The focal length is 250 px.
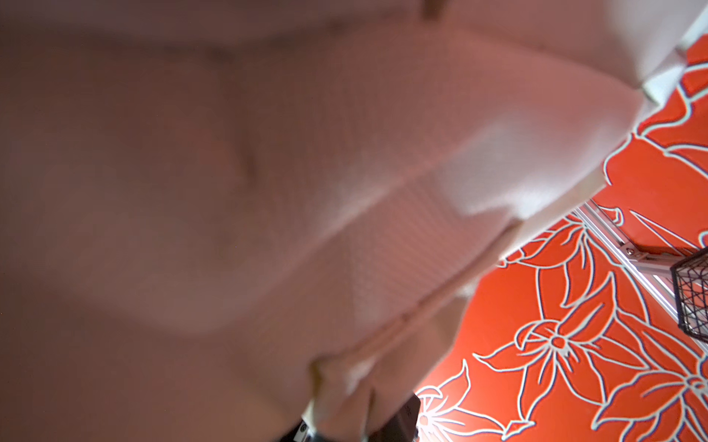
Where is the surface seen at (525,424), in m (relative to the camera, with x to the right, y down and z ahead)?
(0.427, 0.474, 0.627)

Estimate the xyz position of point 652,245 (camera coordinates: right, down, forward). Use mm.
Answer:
(611, 48, 500)

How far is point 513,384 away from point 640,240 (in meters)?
0.423

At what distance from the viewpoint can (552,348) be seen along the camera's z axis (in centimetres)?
61.4

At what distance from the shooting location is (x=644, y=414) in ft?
1.804

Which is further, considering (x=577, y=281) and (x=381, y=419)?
(x=577, y=281)

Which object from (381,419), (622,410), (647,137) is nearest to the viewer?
(381,419)

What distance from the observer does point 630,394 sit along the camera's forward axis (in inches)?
22.02

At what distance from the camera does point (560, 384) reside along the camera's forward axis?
1.985 feet

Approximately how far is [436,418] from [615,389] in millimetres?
419

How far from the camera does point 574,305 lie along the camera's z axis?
603 millimetres

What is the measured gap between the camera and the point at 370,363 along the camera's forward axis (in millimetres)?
76

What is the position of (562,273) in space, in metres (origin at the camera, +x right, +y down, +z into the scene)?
(0.518, 0.120, 0.615)

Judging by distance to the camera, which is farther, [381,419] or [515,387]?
[515,387]

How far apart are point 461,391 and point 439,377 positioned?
6.2 cm

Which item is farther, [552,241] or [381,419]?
[552,241]

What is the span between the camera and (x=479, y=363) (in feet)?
2.199

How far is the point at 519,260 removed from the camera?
0.650 m

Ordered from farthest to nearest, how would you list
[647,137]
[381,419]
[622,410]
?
[622,410]
[647,137]
[381,419]

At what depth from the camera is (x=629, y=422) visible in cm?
55.7

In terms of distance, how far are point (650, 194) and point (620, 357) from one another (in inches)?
14.89

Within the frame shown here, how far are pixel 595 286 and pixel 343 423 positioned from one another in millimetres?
788

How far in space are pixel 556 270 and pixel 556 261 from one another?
22mm
